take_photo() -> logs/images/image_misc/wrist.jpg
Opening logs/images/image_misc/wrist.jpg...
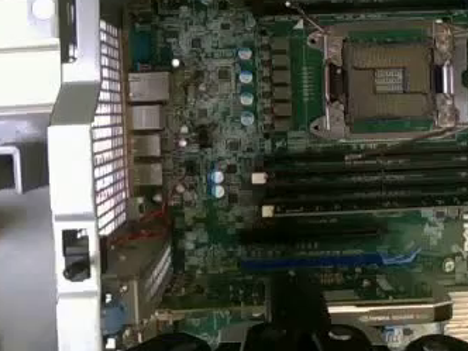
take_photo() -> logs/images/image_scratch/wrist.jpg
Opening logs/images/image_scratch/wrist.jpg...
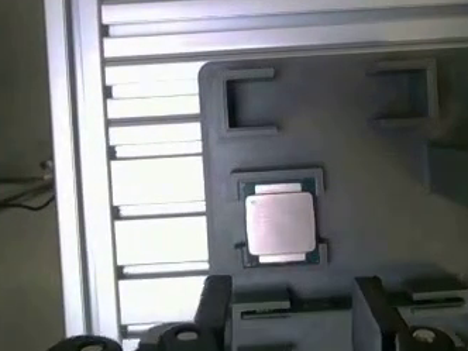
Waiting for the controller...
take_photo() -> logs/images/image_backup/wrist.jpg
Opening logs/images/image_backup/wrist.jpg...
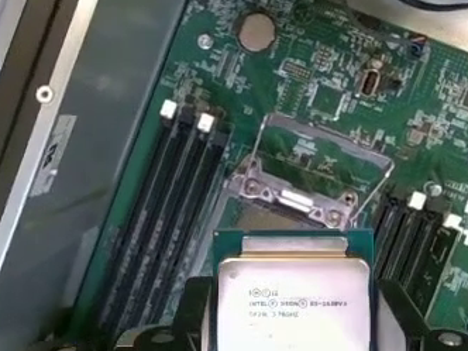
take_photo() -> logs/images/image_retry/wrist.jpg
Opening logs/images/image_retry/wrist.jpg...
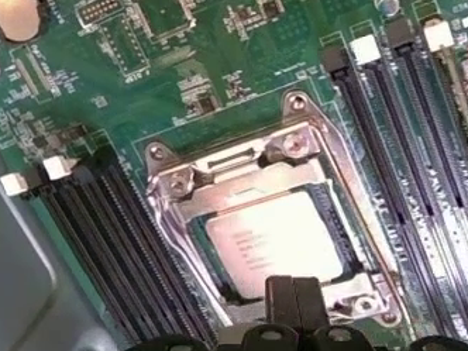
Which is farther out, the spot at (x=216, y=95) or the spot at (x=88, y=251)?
spot at (x=88, y=251)

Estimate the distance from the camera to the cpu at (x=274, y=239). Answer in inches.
8.1

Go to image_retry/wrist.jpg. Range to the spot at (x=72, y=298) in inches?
9.5

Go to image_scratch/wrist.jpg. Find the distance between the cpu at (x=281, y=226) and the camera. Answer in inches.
13.5

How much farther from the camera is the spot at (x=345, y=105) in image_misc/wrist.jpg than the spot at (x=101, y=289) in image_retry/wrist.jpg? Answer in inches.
4.3

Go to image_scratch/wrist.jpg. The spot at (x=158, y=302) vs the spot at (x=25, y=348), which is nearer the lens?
spot at (x=158, y=302)

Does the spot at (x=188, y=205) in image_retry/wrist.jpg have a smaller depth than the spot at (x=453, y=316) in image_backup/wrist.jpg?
Yes

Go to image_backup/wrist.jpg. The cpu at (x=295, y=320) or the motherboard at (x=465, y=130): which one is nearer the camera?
cpu

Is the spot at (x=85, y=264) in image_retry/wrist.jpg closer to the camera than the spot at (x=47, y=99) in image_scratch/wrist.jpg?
Yes

